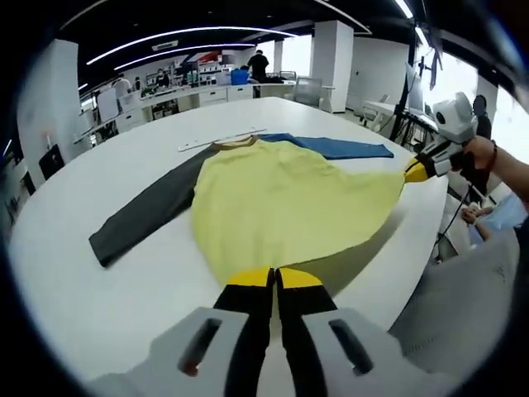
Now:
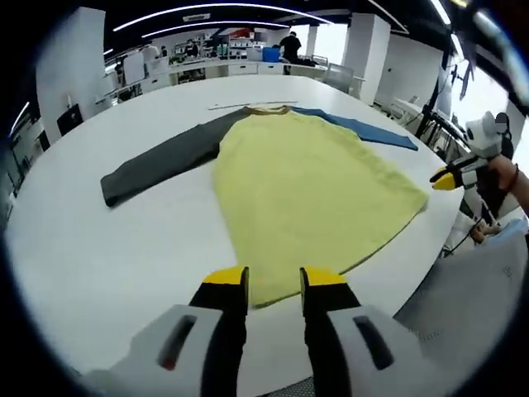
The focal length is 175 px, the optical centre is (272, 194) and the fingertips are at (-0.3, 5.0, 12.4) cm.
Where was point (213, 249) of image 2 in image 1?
[199, 288]
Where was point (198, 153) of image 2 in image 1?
[176, 201]
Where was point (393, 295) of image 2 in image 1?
[384, 311]
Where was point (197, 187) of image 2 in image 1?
[179, 236]
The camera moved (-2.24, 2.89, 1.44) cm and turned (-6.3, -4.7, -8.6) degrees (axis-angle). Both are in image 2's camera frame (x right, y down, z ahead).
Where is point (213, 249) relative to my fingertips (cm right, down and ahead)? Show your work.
In image 1: (199, 288)
Lens distortion: too large to triangulate
Depth by eye ≈ 17.2 cm
Right of the camera ≈ -6.2 cm
Down from the camera ≈ 5.8 cm
From the fingertips = (right, down, depth) − fingertips = (-6.2, 5.8, 17.2) − (-0.3, 5.0, 12.4) = (-5.9, 0.8, 4.8) cm
If I closed now, would that point be between the fingertips? no
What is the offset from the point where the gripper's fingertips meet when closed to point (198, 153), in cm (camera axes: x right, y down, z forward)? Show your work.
In image 1: (176, 201)
Lens distortion: too large to triangulate
Depth by eye ≈ 27.9 cm
Right of the camera ≈ -12.8 cm
Down from the camera ≈ -7.2 cm
From the fingertips = (right, down, depth) − fingertips = (-12.8, -7.2, 27.9) − (-0.3, 5.0, 12.4) = (-12.5, -12.2, 15.5) cm
If I closed now, would that point be between the fingertips? no
